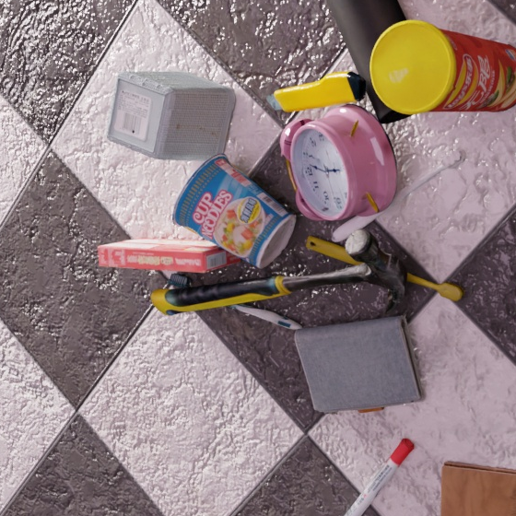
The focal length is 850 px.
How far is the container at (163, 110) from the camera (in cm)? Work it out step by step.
Edges: (111, 115), (233, 115)
Real span ~ 13.6 cm
Span in pixels = 233 - 111 = 122 px
Depth = focal length * real span / span in pixels = 850 * 13.6 / 122 = 94.8 cm
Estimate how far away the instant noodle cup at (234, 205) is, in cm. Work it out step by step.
Edges: (187, 180), (280, 254)
Real span ~ 13.1 cm
Span in pixels = sqrt((280 - 187)**2 + (254 - 180)**2) = 119 px
Depth = focal length * real span / span in pixels = 850 * 13.1 / 119 = 93.6 cm
